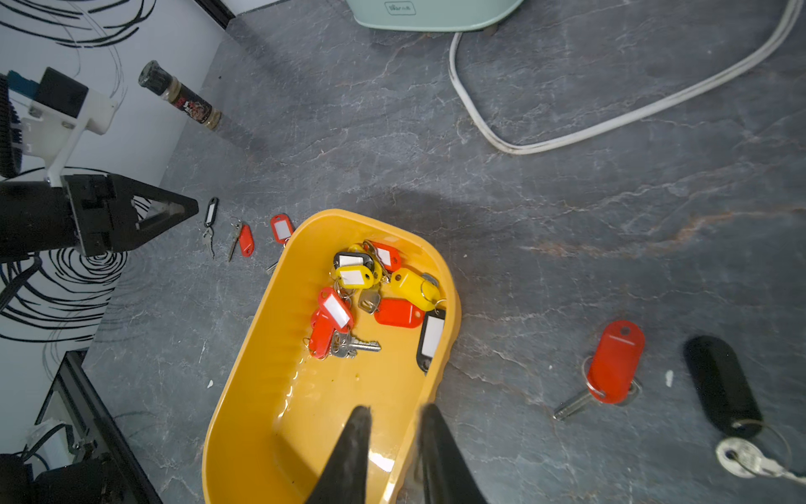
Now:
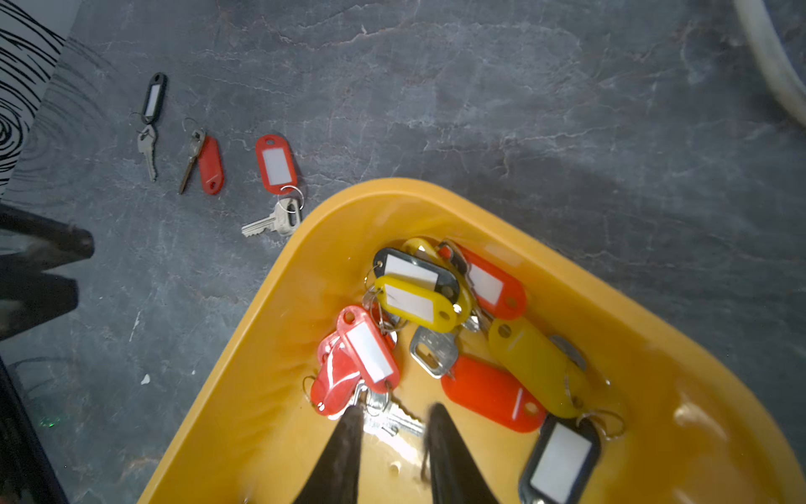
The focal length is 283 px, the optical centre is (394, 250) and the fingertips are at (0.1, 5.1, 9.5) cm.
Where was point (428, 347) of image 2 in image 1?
[367, 301]
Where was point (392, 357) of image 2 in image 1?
[348, 310]
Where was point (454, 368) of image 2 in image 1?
[379, 306]
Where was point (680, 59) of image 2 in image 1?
[457, 135]
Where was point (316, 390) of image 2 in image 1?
[311, 344]
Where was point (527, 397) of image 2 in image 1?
[415, 308]
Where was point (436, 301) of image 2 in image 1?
[361, 270]
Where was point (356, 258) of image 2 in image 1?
[324, 261]
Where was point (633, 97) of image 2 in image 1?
[442, 155]
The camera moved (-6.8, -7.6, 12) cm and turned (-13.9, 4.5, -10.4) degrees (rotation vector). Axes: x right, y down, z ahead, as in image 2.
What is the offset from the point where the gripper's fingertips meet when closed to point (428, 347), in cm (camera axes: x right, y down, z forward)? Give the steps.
In image 1: (367, 301)
Lens distortion: small
With the camera's turn undone = (367, 301) rotated by (13.9, -4.5, 10.4) degrees = (342, 225)
Shift in y = 225 − 347 = -122 px
Pixels from centre = 225 − 250 = -25 px
Depth = (focal length × move down − pixels from centre × move ahead) / shift = (283 × (-7.6) − (-25) × 12) / (-122) = (-2150.8 − (-300)) / (-122) = -1850.8 / (-122) = 15.2 cm
Right of the camera ≈ 1.8 cm
Down from the camera ≈ 4.9 cm
Offset = (right, down, depth) − fingertips = (1.8, 4.9, 15.2) − (0.1, 5.1, 9.5) = (1.7, -0.2, 5.7) cm
Would the fingertips close on that exact spot? no
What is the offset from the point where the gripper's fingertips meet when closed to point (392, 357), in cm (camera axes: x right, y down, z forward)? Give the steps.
In image 1: (348, 310)
Lens distortion: small
With the camera's turn undone = (348, 310) rotated by (13.9, -4.5, 10.4) degrees = (322, 230)
Shift in y = 230 − 357 = -127 px
Pixels from centre = 230 − 250 = -20 px
Depth = (focal length × move down − pixels from centre × move ahead) / shift = (283 × (-7.6) − (-20) × 12) / (-127) = (-2150.8 − (-240)) / (-127) = -1910.8 / (-127) = 15.0 cm
Right of the camera ≈ -0.1 cm
Down from the camera ≈ 5.3 cm
Offset = (right, down, depth) − fingertips = (-0.1, 5.3, 15.0) − (0.1, 5.1, 9.5) = (-0.2, 0.2, 5.5) cm
Would the fingertips close on that exact spot? no
